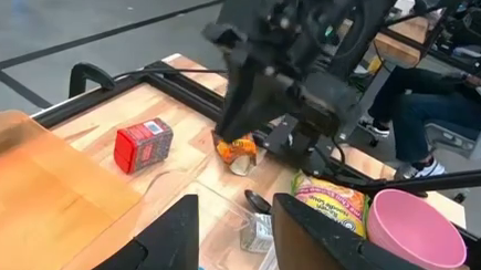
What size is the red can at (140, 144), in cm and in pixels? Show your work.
Real size ≈ 9.9 cm
Endpoints: (114, 155), (171, 132)
Size in the image = √((171 − 114)² + (155 − 132)²) = 61 px
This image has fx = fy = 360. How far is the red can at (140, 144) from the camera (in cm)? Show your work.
Distance = focal length × real size ÷ size in the image = 360 × 9.9 ÷ 61 = 58.4 cm
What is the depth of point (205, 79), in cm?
88.5
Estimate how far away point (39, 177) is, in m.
0.524
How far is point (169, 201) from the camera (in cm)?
55.9
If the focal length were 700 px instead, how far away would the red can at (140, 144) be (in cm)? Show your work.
Distance = focal length × real size ÷ size in the image = 700 × 9.9 ÷ 61 = 113.6 cm
